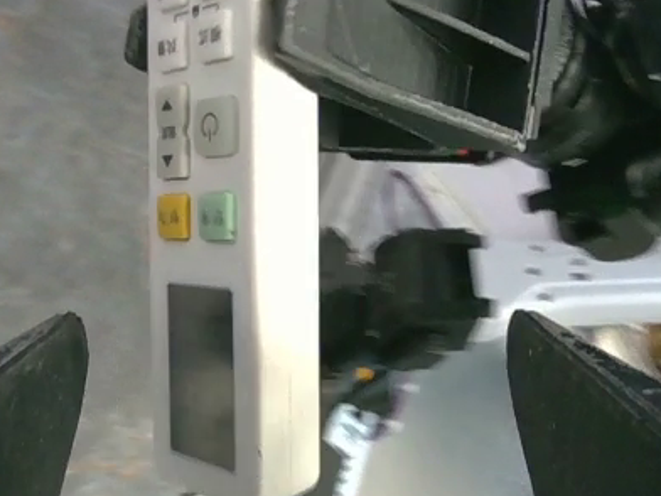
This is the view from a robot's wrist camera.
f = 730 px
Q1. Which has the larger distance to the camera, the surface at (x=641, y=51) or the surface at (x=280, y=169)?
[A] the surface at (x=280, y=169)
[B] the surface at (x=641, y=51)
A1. [B] the surface at (x=641, y=51)

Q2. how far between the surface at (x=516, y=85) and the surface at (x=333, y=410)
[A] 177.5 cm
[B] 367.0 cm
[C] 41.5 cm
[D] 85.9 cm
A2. [C] 41.5 cm

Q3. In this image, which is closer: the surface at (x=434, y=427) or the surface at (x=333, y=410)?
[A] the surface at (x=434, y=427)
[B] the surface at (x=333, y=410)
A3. [B] the surface at (x=333, y=410)

